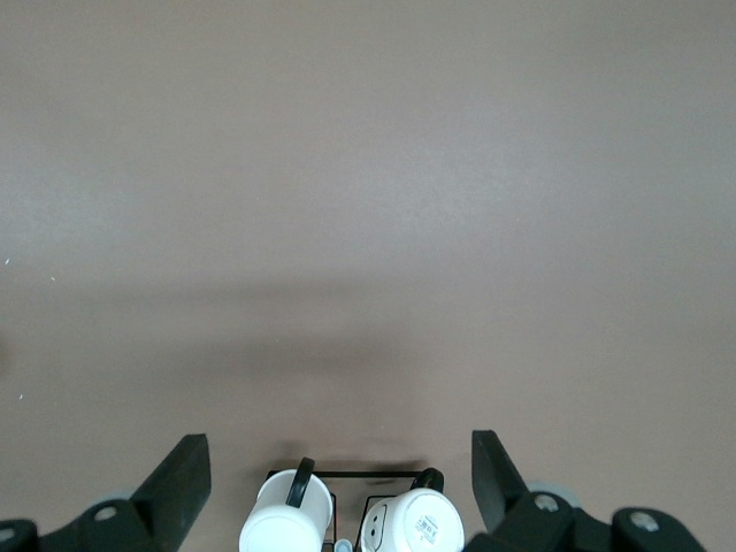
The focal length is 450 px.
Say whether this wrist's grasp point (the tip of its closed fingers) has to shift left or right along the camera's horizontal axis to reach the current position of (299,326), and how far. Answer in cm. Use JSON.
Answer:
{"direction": "left", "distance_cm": 8.4}

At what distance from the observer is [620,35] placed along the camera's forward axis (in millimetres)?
545

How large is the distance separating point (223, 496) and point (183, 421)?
121 millimetres

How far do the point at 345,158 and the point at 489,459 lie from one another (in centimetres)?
49.0

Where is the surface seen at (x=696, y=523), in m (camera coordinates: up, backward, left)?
(-0.340, -0.611, -0.450)

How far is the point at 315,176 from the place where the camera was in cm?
57.0

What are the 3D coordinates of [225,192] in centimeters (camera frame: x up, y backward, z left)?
(11.0, -57.5, 18.8)

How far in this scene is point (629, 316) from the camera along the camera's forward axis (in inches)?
22.93

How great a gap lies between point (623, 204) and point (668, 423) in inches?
11.98

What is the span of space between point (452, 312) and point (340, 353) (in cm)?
15.8

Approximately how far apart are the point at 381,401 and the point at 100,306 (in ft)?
1.31

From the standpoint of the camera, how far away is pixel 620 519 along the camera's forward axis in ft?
0.32

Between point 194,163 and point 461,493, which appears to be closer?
point 194,163

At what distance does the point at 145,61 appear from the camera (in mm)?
559

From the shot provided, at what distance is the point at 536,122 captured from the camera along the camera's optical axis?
55.8 cm

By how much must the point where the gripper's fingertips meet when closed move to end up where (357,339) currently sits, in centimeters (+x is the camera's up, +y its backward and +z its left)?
(-2.3, -42.9, 0.8)

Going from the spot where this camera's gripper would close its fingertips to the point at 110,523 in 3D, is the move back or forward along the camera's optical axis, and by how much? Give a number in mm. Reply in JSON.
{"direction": "back", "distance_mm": 64}

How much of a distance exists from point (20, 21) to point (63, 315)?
376mm

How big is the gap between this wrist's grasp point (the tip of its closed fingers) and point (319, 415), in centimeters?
46.3

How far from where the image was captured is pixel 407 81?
0.56 meters

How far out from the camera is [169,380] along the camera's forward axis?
0.60m

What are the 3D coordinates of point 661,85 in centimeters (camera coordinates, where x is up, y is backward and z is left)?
(24.0, -55.0, -36.3)

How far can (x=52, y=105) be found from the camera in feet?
1.86

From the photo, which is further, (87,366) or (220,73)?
(87,366)
